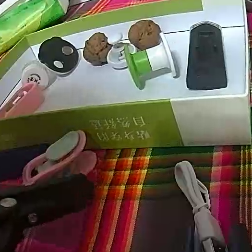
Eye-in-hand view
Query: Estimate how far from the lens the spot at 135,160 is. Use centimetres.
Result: 17.1cm
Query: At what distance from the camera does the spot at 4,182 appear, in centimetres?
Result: 20.2cm
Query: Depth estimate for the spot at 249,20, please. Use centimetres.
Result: 25.2cm
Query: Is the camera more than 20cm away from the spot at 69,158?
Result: No
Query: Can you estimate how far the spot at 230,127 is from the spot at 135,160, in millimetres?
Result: 58mm
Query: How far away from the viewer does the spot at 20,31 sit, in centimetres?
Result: 41.3cm
